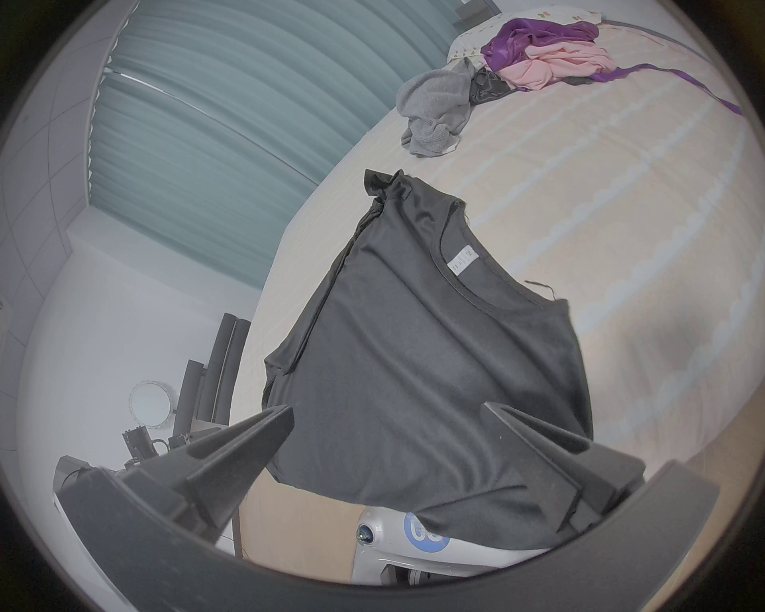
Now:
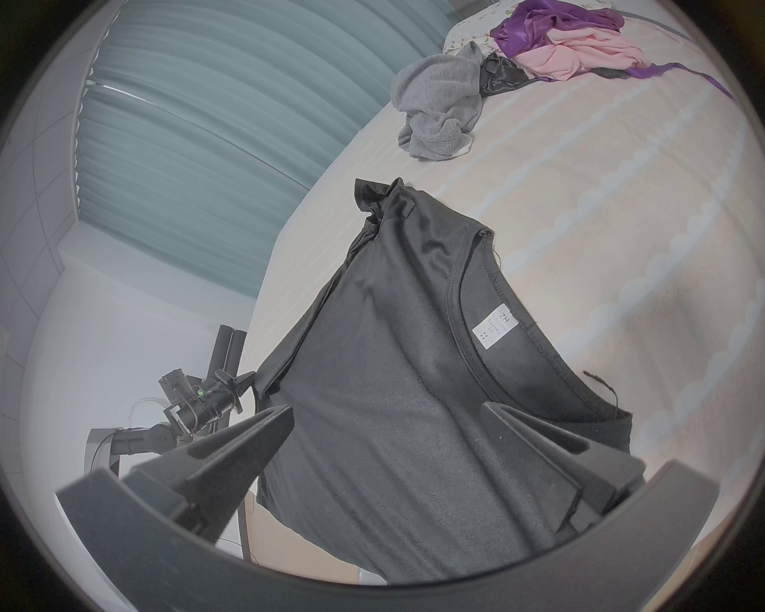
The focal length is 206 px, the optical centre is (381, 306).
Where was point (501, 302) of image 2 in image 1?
[467, 245]
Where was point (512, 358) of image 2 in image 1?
[474, 278]
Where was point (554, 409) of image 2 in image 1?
[504, 304]
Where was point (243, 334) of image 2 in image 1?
[246, 322]
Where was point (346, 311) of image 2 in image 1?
[355, 271]
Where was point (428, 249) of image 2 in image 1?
[420, 218]
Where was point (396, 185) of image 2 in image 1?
[398, 175]
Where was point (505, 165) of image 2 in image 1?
[479, 158]
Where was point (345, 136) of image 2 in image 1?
[353, 135]
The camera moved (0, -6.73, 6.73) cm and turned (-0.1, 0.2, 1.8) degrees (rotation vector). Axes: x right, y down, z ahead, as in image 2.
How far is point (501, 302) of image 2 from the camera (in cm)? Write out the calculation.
Match in image 1: (467, 245)
Lens distortion: too large to triangulate
Estimated depth ≈ 14.6 cm
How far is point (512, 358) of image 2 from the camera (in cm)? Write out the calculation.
Match in image 1: (474, 278)
Lens distortion: too large to triangulate
Estimated depth ≈ 12.7 cm
